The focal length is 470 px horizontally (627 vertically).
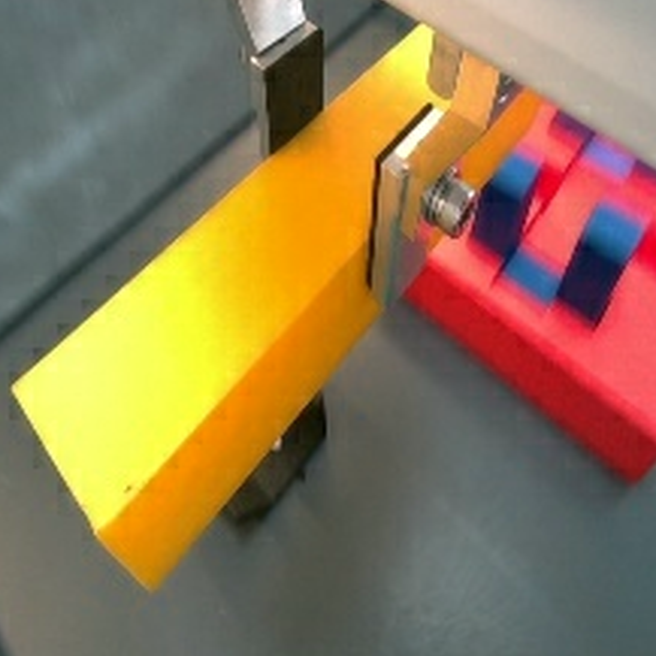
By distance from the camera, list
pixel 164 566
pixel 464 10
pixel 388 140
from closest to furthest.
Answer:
pixel 464 10
pixel 164 566
pixel 388 140

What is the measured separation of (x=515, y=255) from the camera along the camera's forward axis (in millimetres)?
377

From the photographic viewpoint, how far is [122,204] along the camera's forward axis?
0.47m

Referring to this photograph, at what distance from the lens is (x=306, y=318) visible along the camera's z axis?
12.8 centimetres

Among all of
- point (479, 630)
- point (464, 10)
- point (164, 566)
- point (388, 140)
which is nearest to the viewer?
point (464, 10)

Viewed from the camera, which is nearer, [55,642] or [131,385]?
[131,385]

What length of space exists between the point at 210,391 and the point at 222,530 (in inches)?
9.81

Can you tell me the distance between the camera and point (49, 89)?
43.3 centimetres

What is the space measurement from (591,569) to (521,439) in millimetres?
77

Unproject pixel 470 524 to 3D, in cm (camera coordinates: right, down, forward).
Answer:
(9.9, 10.3, 33.1)

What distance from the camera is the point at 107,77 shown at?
0.46m

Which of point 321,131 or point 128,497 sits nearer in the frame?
point 128,497

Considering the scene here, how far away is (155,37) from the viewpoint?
480mm

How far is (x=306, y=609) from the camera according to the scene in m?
0.31

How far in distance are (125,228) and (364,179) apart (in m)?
0.39

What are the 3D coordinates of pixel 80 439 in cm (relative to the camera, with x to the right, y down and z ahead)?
(-5.6, 1.9, 10.5)

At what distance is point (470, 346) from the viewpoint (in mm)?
387

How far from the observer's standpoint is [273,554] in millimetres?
327

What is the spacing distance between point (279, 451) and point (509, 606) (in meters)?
0.17

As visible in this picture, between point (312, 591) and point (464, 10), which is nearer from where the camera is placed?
point (464, 10)

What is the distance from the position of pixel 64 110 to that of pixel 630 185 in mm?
508

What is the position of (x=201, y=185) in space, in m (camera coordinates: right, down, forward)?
(-0.134, -0.113, 0.493)

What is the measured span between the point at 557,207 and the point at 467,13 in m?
0.38
